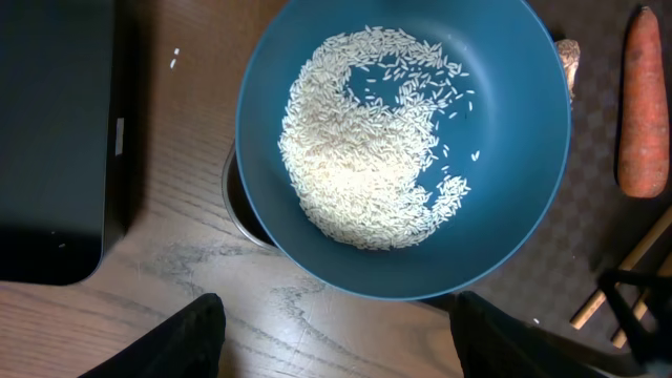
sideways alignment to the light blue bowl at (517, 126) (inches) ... right 5
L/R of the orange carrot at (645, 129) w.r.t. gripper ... right
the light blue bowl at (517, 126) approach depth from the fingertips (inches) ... 6
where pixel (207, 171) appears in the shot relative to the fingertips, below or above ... above
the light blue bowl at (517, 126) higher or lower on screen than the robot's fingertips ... higher
